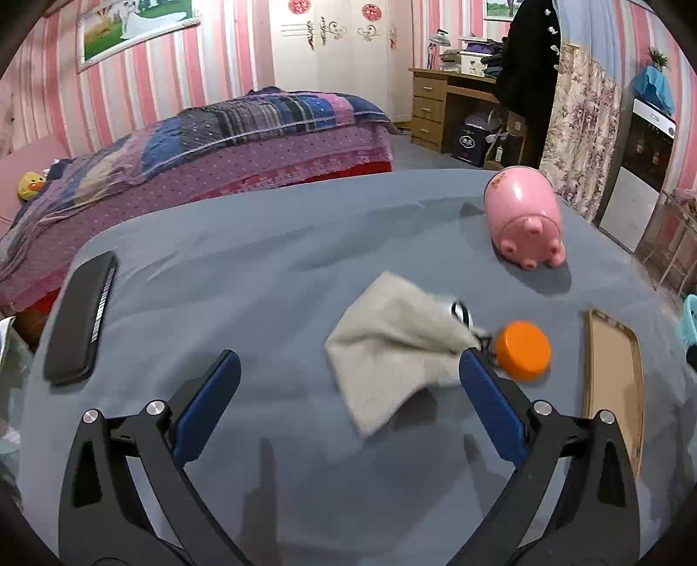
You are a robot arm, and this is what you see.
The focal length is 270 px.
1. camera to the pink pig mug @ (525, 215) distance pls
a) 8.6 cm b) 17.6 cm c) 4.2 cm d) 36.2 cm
b)
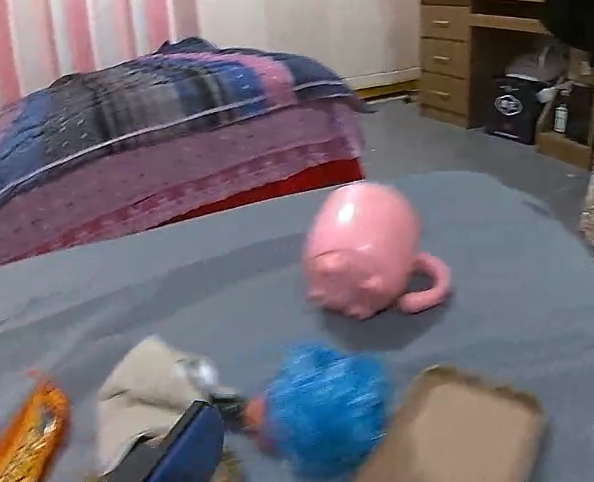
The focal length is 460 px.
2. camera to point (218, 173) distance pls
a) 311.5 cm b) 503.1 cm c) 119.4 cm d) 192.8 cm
c)
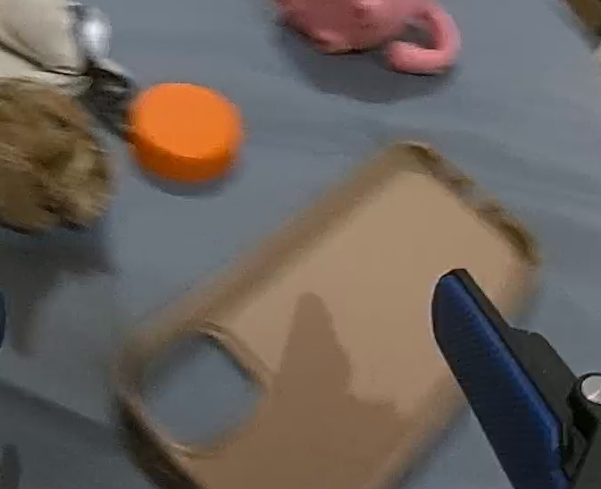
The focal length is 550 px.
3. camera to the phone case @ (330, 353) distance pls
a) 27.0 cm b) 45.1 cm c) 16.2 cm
c)
